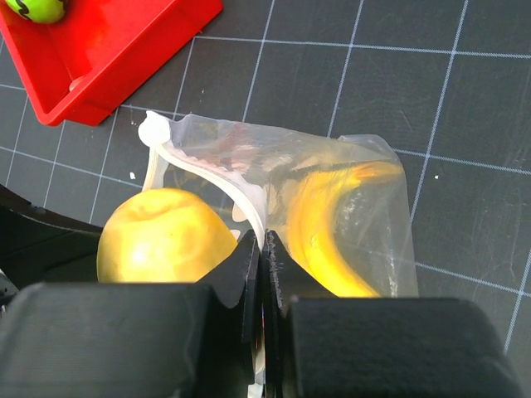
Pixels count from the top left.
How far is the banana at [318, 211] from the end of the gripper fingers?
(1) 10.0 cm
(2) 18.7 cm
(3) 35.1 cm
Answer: 2
